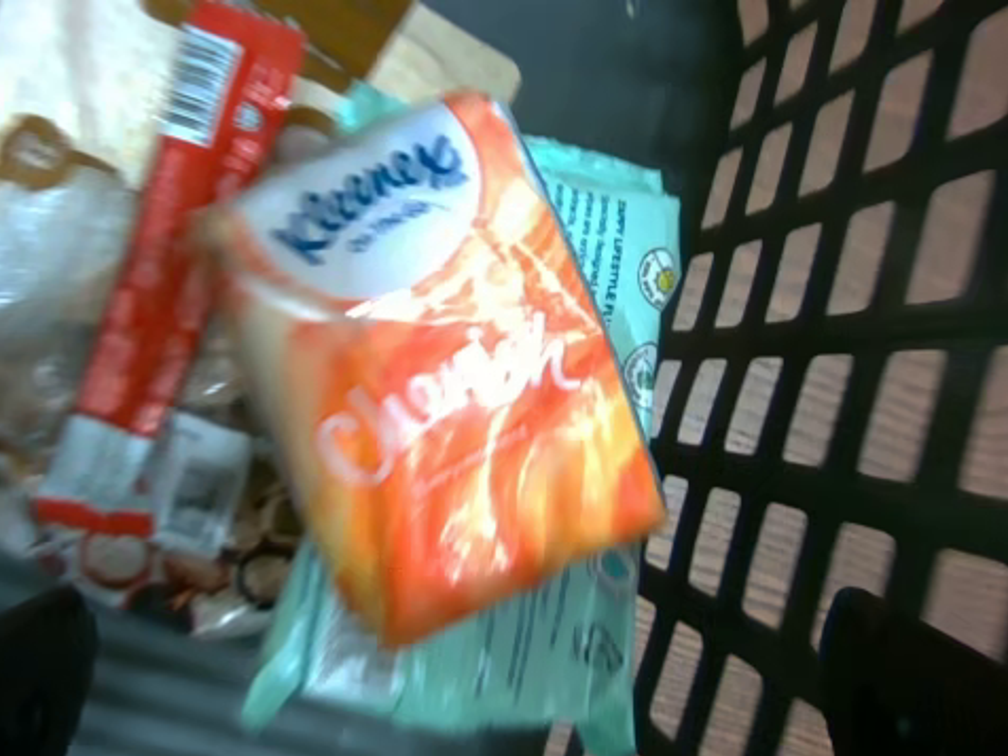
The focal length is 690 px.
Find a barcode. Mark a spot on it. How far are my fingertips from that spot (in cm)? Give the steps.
Where the fingertips would meet: at (441, 627), depth ≈ 9.5 cm
Barcode: at (212, 54), depth ≈ 19.6 cm
Ahead = object depth - fingertip depth = 19.6 - 9.5 = 10.1 cm
Right of the fingertips ≈ -6.6 cm
Down from the fingertips ≈ -12.8 cm
Distance = sqrt(ahead^2 + right^2 + down^2) = sqrt(10.1^2 + (-6.6)^2 + (-12.8)^2) = 17.6 cm
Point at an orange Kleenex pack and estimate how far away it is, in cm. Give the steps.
Location: (405, 299)
Opposite edges: (334, 150), (528, 588)
Apparent span = sqrt((528 - 334)^2 + (588 - 150)^2) = 479 px
Physical span ≈ 7.4 cm
Distance = focal length * physical span / apparent span = 690 * 7.4 / 479 = 10.7 cm
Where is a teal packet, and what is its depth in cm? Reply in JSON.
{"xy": [526, 666], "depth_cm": 14.0}
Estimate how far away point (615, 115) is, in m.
0.246
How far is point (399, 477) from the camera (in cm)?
10.2
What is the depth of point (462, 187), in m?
0.105
